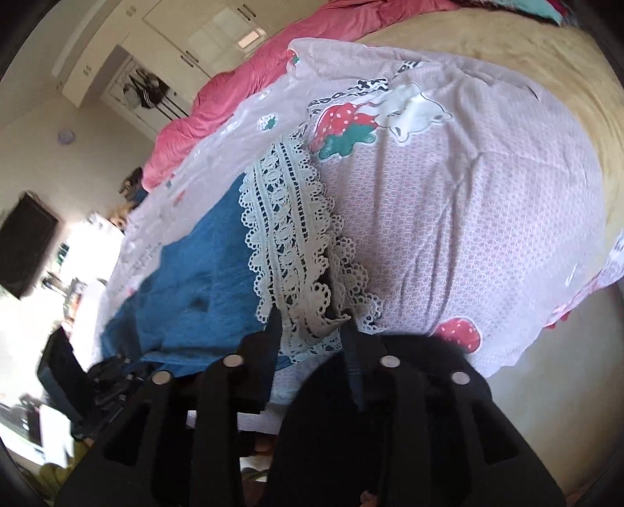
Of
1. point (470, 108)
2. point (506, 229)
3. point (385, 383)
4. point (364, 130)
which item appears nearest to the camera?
point (385, 383)

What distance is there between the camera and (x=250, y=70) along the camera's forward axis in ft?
2.133

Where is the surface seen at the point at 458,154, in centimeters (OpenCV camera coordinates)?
(10.2, -7.0, 13.0)

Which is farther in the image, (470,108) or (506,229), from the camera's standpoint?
(470,108)

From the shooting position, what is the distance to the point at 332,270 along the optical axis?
0.143 meters

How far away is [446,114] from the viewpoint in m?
0.149

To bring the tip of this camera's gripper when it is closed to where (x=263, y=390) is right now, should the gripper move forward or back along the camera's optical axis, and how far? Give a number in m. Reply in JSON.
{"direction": "back", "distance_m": 0.061}

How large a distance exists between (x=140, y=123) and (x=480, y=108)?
3.937 m

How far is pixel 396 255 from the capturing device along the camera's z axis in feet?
0.454

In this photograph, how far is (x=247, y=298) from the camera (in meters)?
0.175

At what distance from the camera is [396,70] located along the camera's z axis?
0.788ft

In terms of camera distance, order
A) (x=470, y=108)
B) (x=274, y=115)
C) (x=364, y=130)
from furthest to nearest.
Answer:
(x=274, y=115) > (x=364, y=130) > (x=470, y=108)

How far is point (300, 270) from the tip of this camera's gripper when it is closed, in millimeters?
37

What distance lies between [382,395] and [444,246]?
9.5 centimetres

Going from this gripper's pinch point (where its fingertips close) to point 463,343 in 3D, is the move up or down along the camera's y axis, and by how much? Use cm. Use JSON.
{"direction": "down", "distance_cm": 2.0}

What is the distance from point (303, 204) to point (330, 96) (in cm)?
22.5

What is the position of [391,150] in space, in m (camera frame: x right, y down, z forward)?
(0.060, -0.079, 0.158)

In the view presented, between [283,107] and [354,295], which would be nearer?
[354,295]

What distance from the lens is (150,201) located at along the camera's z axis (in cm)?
76.7

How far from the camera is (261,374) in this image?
0.074 metres

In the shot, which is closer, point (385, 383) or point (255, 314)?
point (385, 383)

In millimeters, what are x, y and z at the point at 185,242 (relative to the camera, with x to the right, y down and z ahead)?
(-166, -18, 287)

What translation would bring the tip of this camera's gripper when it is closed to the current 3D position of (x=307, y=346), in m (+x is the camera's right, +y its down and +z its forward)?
(-0.003, 0.019, 0.011)

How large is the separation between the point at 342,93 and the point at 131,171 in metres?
3.008

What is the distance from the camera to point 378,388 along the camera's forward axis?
0.224ft

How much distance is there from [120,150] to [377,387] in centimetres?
341.1

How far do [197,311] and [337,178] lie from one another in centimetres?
17.4
